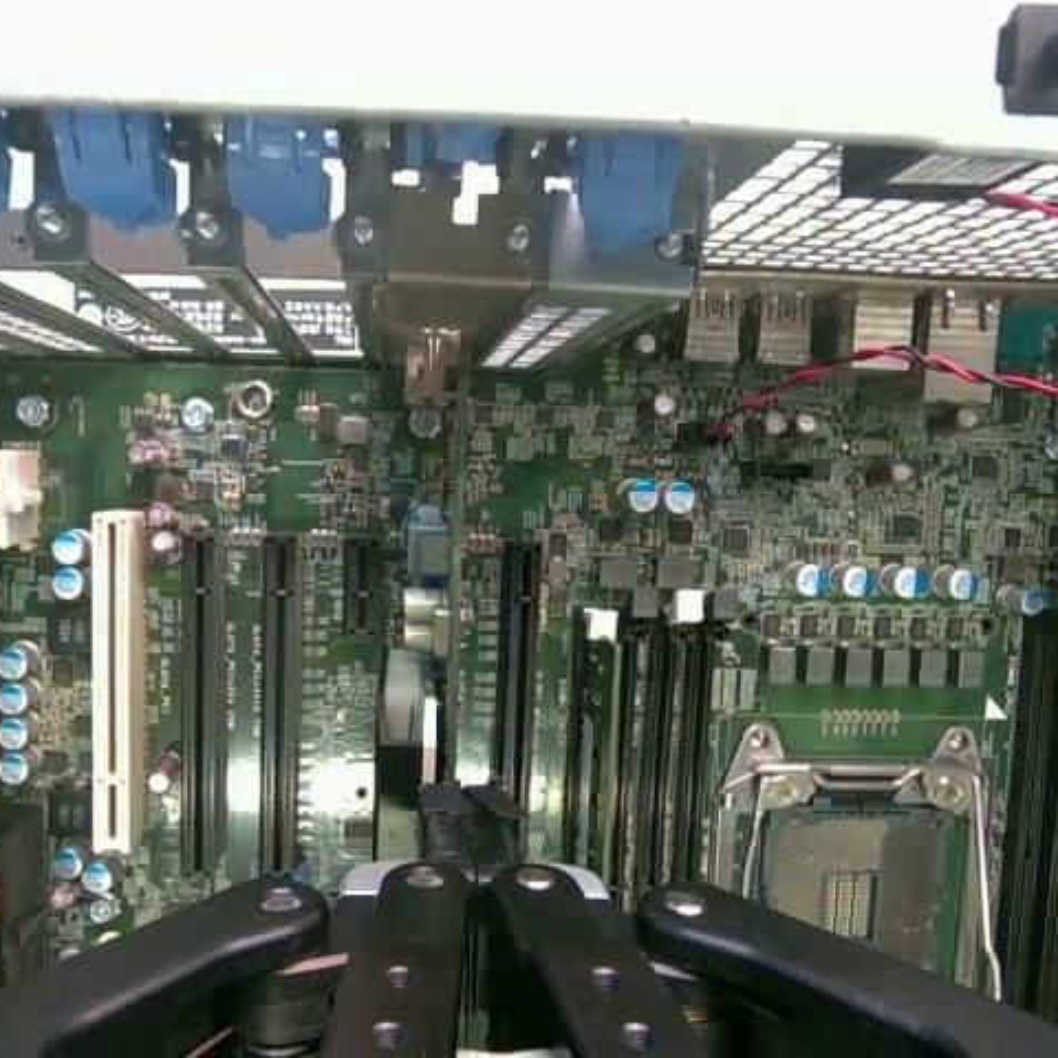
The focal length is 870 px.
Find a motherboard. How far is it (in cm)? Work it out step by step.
Position in the image: (717, 633)
Opposite edges: (1, 627), (1018, 665)
Size in pixels = √((1018 − 1)² + (665 − 627)²) = 1018 px
Real size ≈ 27.2 cm
Depth = focal length × real size ÷ size in pixels = 870 × 27.2 ÷ 1018 = 23.2 cm
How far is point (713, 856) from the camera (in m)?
0.235
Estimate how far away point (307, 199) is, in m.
0.105
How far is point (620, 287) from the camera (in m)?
0.116
